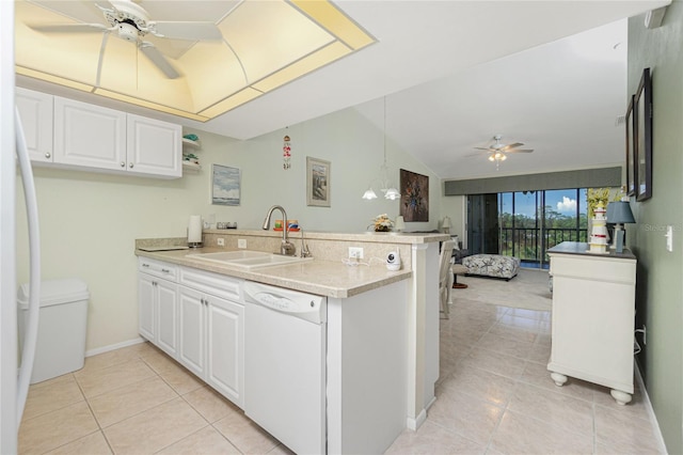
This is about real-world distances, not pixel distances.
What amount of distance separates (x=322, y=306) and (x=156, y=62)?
7.12 feet

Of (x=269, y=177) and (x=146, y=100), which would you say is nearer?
(x=146, y=100)

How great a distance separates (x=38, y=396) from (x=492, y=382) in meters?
3.21

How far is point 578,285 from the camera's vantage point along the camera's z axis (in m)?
2.08

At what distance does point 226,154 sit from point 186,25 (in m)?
1.94

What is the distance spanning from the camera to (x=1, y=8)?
0.66 metres

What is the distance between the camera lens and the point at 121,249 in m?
2.86

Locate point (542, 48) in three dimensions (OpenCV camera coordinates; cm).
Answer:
(246, -218, 362)

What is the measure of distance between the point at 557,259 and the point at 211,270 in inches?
96.0

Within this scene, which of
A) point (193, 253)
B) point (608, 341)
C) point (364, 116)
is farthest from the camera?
point (364, 116)

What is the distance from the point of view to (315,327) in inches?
51.5

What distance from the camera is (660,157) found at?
168 cm

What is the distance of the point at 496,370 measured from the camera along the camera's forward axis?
2.41 metres

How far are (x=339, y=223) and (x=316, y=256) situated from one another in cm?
336

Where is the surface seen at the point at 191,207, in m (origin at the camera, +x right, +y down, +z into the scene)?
(-1.68, -0.22, 3.32)

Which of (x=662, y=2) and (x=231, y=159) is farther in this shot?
(x=231, y=159)

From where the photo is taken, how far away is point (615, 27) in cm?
314

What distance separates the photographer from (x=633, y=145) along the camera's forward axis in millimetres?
2326

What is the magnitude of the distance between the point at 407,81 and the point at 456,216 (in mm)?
6989

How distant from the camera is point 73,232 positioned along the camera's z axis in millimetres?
2605

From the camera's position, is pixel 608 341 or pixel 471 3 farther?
pixel 608 341

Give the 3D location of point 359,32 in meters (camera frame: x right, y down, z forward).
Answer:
(0.11, -1.17, 1.77)

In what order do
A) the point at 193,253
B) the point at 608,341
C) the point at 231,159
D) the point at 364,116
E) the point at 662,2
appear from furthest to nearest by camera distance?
the point at 364,116 > the point at 231,159 > the point at 193,253 > the point at 608,341 > the point at 662,2
